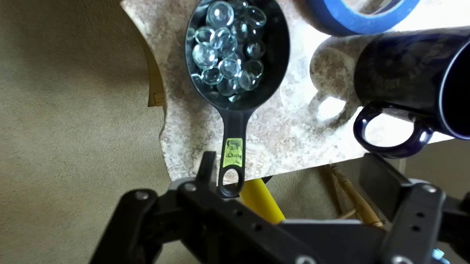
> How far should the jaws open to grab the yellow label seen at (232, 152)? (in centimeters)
About 1.6 cm, judging by the image.
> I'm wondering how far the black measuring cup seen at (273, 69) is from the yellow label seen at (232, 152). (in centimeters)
I'd say 7.9 cm.
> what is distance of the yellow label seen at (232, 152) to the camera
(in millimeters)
Approximately 226 mm.
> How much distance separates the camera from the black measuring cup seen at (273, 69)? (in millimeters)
Maybe 229 mm.
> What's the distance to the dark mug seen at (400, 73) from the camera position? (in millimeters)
Depth: 215 mm.
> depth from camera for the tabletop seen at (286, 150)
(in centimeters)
Maybe 28.0 cm.
